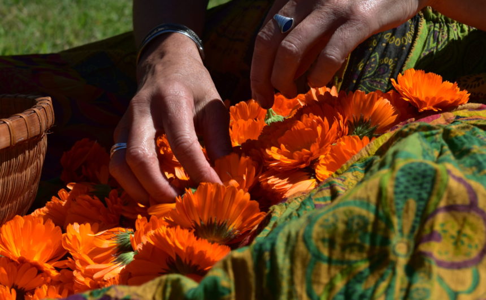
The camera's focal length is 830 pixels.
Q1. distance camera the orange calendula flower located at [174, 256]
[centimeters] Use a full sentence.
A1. Looking through the camera, the orange calendula flower located at [174, 256] is about 56.5 cm away.

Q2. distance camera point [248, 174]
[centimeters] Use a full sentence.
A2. Looking through the camera, point [248, 174] is about 63.3 cm away.

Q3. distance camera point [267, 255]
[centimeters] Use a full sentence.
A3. Looking through the camera, point [267, 255] is about 48.7 cm away.

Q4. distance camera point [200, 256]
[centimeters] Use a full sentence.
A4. Looking through the camera, point [200, 256] is about 56.1 cm away.

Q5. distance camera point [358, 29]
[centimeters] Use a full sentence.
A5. Looking through the camera, point [358, 29] is about 63.6 cm away.

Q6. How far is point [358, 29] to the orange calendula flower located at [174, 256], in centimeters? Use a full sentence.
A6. From point [358, 29] to the orange calendula flower located at [174, 256] it is 22.5 cm.

